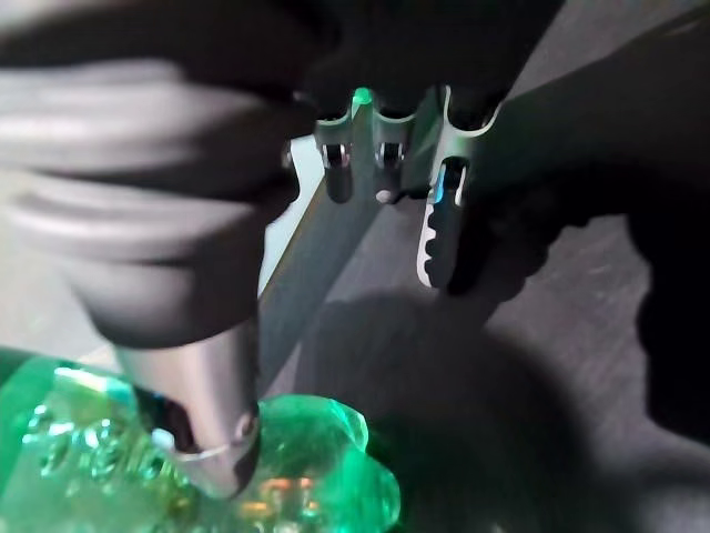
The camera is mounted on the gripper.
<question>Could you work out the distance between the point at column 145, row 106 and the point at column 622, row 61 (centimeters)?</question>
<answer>16.2</answer>
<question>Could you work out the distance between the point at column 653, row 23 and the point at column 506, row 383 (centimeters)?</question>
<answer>13.8</answer>
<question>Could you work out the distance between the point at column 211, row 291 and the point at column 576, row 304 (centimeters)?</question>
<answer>11.2</answer>
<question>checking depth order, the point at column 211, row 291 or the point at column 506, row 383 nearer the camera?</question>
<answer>point at column 211, row 291</answer>
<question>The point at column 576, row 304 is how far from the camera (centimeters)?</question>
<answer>11.3</answer>
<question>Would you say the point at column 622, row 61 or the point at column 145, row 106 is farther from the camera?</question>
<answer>point at column 622, row 61</answer>
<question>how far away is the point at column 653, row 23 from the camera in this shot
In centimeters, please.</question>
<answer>12.1</answer>
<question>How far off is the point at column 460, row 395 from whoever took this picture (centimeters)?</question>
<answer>13.4</answer>
